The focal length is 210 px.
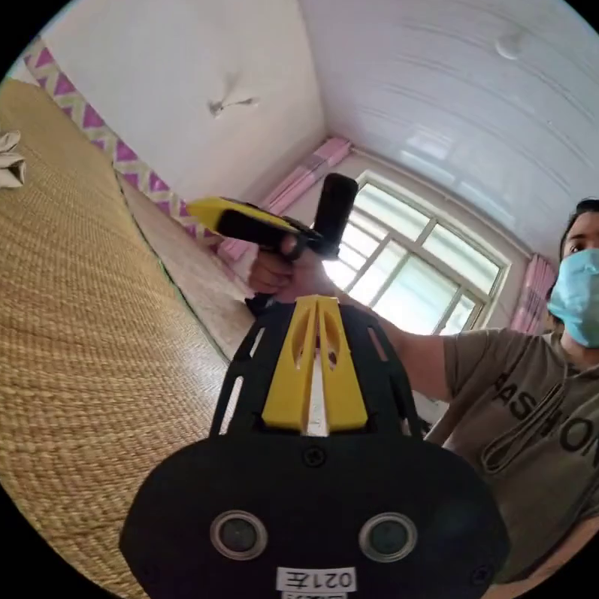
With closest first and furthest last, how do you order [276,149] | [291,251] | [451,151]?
[291,251] → [451,151] → [276,149]

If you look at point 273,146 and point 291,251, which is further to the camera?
point 273,146

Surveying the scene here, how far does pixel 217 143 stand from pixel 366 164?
2.15 m

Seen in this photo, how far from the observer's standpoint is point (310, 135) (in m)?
2.61

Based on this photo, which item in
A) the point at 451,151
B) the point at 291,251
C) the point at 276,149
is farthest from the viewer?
the point at 276,149

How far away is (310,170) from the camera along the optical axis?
2652mm

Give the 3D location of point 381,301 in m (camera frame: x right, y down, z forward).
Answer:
(1.001, 0.031, 2.476)

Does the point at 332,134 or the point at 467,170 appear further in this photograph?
the point at 332,134

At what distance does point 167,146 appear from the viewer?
1.53 m

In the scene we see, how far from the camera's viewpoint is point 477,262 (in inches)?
89.38

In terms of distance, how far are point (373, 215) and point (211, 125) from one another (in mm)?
2351

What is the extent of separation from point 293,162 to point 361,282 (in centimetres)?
204.2

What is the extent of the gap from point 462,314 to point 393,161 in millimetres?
2403

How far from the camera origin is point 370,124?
220.6cm

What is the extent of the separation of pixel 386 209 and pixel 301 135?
1.65 m

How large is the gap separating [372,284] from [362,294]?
0.594 ft

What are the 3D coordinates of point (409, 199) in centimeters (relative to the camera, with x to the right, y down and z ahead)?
(155.0, -143.5, 257.8)

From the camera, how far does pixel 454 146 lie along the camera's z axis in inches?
65.74

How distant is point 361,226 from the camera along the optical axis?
2746mm

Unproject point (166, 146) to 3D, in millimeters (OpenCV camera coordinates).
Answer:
(-1347, -1465, 1532)

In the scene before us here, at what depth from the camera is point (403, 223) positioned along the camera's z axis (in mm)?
2630

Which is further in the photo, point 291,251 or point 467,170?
point 467,170

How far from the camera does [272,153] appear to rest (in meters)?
2.46
